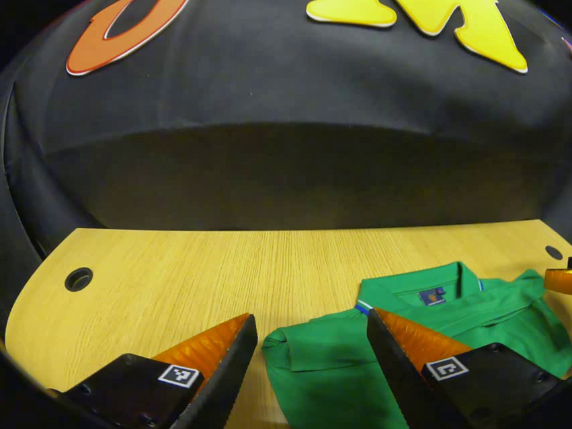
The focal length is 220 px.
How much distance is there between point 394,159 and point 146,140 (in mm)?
326

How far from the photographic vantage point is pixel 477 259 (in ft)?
0.848

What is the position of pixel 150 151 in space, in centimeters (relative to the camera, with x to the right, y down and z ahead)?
(-18.4, -9.7, 23.7)

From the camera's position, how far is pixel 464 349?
5.4 cm

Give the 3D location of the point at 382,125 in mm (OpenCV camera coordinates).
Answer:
(107, -120, 211)

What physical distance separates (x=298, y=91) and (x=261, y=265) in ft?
0.809

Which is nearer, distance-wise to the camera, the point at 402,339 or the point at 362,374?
the point at 402,339

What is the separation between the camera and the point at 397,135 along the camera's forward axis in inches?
8.59

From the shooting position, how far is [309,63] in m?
0.168

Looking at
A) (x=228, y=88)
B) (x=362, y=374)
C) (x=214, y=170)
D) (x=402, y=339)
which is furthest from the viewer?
(x=214, y=170)

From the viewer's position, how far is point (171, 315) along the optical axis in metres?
0.219

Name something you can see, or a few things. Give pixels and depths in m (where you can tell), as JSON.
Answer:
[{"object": "wooden table", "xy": [189, 284], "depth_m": 0.260}, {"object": "green shirt", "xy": [478, 310]}]

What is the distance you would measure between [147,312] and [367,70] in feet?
1.384

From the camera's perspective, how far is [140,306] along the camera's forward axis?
224 mm

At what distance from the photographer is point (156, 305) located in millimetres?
229

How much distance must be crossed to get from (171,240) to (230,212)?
0.420 feet

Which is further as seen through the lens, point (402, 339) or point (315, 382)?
point (315, 382)

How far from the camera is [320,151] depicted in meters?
0.242
